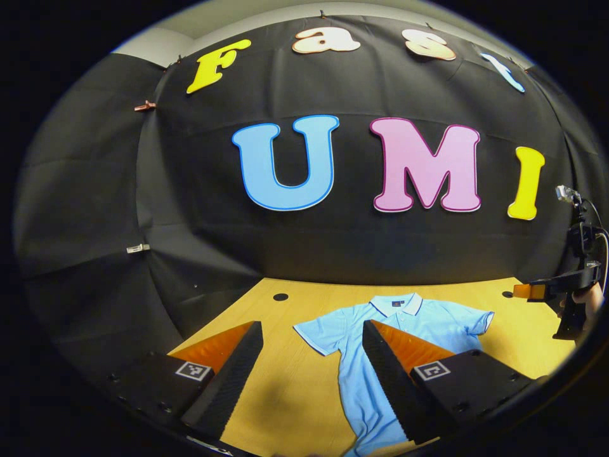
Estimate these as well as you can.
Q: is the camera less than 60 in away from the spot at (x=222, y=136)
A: Yes
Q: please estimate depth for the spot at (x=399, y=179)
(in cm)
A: 50.5
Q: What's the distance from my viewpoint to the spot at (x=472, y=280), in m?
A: 0.547
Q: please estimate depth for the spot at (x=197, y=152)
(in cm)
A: 62.3
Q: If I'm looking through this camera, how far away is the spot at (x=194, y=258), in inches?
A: 28.4
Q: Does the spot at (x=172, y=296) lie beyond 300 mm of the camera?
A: Yes
